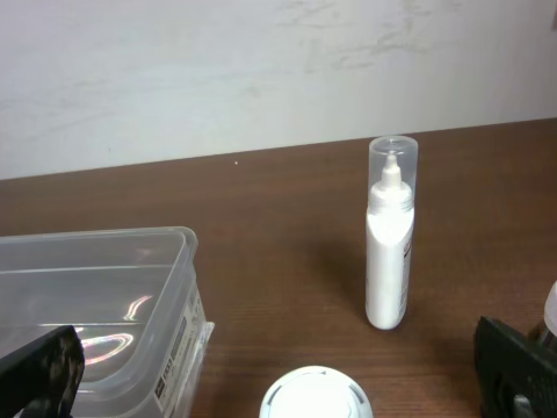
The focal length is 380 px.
the depth at point 312,19? Point 312,19 sits about 52.5 centimeters away.
the depth at point 268,142? Point 268,142 sits about 62.2 centimeters away.
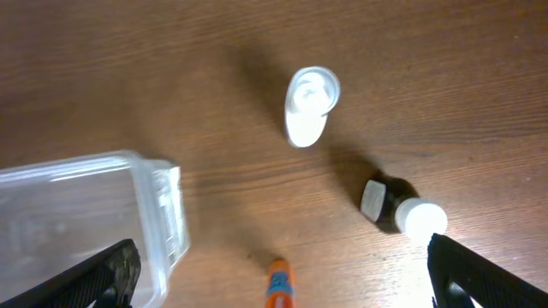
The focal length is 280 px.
the depth at point 80,46? Point 80,46 sits about 32.2 centimeters away.
the depth at point 59,26? Point 59,26 sits about 32.3 centimeters away.
